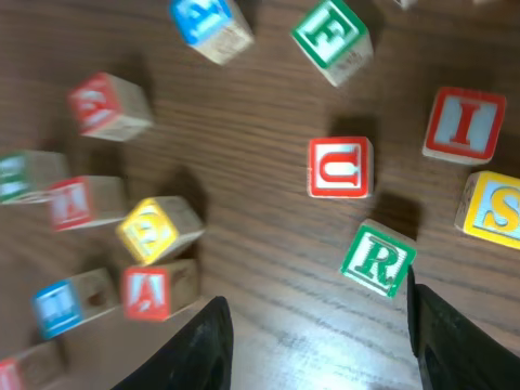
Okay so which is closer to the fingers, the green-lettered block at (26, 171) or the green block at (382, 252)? the green block
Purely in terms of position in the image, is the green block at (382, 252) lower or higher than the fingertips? higher
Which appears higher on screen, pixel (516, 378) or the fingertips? the fingertips
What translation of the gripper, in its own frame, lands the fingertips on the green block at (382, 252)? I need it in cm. 3 cm right / 3 cm down / 7 cm forward
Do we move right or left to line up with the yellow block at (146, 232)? left
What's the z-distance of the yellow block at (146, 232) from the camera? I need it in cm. ~21 cm
